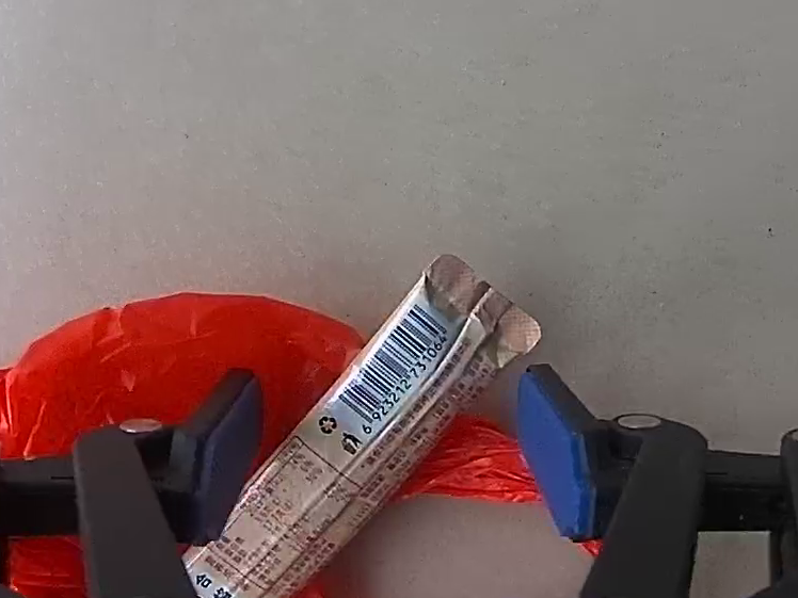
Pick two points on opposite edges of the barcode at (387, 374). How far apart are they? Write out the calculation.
Real size ≈ 2.3 cm
Edges: (356, 411), (438, 316)
Size in pixels = √((438 - 356)² + (411 - 316)²) = 125 px
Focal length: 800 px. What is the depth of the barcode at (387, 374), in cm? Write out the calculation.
Depth = focal length × real size / size in pixels = 800 × 2.3 / 125 = 14.7 cm
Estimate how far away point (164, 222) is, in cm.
19.7
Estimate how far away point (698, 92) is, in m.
0.196
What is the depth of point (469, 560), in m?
0.186
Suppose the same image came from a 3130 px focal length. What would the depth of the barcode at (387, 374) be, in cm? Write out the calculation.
Depth = focal length × real size / size in pixels = 3130 × 2.3 / 125 = 57.6 cm
